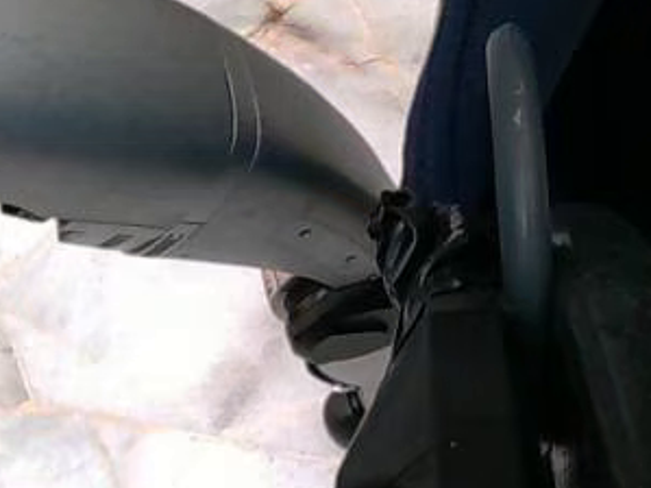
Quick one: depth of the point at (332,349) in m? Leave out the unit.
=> 0.496
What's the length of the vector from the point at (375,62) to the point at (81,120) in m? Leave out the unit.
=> 0.742
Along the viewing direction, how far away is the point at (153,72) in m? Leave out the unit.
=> 0.299
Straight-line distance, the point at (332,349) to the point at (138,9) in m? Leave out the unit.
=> 0.243
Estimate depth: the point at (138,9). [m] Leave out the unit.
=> 0.306
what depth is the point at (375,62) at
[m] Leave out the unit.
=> 0.996
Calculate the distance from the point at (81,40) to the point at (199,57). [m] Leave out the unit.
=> 0.043
